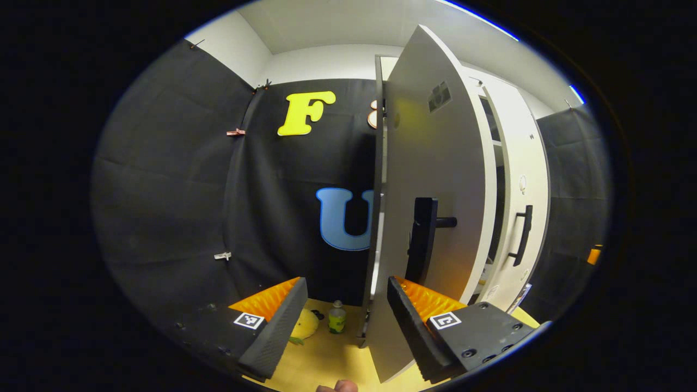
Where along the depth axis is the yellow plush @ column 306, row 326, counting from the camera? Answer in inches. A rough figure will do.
From the viewpoint of this photo, the yellow plush @ column 306, row 326 is 20 inches away.
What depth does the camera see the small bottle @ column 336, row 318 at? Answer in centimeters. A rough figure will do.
Looking through the camera, the small bottle @ column 336, row 318 is about 50 centimeters away.
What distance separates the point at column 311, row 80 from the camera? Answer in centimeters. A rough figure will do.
The camera sees the point at column 311, row 80 at a depth of 83 centimeters.
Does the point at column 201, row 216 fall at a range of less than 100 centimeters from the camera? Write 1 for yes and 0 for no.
1
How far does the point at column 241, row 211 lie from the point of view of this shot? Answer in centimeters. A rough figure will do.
The depth of the point at column 241, row 211 is 77 centimeters.
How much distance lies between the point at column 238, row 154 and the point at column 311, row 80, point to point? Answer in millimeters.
A string stretched from the point at column 238, row 154 to the point at column 311, row 80 would measure 661 millimeters.
